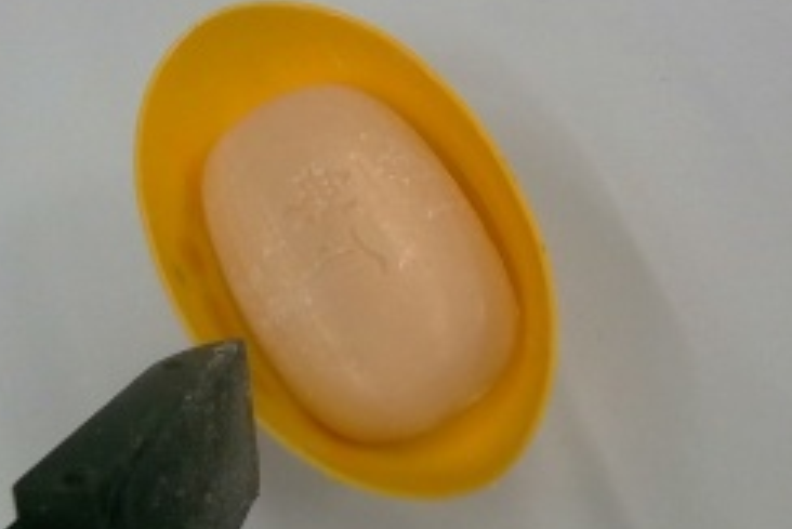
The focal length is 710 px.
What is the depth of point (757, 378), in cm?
18.7
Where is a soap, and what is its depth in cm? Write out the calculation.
Pixel: (355, 258)
Edge pixels: (260, 108), (456, 422)
Span in the image = √((456 - 260)² + (422 - 108)²) = 370 px
Actual span ≈ 8.5 cm
Depth = focal length · actual span / span in the image = 710 · 8.5 / 370 = 16.3 cm
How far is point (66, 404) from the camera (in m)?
0.200
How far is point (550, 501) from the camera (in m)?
0.182
